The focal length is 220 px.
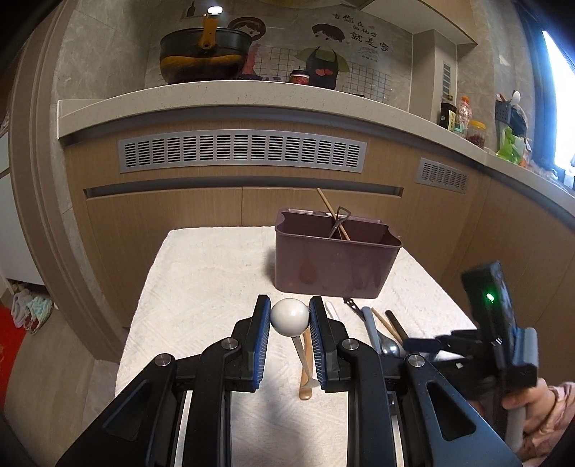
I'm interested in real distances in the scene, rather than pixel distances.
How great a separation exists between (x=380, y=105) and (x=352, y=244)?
36.6 cm

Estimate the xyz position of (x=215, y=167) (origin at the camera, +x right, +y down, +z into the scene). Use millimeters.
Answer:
(-159, -165, 447)

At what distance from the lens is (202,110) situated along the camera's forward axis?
1.235ft

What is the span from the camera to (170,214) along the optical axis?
1.560ft

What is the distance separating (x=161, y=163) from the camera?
411 millimetres

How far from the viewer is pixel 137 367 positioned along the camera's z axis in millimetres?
187

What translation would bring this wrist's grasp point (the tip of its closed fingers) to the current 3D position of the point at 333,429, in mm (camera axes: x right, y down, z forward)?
(46, 156, 31)

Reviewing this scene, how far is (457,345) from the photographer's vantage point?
17.1cm

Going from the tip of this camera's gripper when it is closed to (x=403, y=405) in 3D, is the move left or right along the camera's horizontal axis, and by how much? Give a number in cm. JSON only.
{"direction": "right", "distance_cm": 3.8}

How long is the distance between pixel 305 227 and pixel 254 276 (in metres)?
0.118

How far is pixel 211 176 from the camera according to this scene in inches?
18.21

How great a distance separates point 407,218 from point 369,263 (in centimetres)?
41.7

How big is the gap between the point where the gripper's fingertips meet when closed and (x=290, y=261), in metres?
0.181

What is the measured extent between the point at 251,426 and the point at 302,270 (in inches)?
8.63

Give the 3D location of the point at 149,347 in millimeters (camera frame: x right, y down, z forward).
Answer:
(-176, 133, 218)

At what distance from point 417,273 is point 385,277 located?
0.151 m

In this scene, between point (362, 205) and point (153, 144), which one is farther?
point (362, 205)

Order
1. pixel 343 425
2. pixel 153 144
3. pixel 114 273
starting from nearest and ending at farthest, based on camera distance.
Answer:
pixel 343 425
pixel 153 144
pixel 114 273

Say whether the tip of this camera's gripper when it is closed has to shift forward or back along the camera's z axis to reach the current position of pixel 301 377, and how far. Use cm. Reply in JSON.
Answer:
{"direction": "forward", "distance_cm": 8.8}

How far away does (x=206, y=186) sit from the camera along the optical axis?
0.472m

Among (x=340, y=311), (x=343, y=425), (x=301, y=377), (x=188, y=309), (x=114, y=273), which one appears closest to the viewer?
(x=343, y=425)

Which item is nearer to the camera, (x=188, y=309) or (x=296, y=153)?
(x=188, y=309)

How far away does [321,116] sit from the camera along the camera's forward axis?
1.409ft

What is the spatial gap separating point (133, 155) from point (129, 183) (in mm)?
75

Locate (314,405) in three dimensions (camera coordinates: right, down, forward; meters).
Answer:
(0.028, 0.174, 0.189)

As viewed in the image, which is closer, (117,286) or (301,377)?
(301,377)

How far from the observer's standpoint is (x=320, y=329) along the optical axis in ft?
0.307
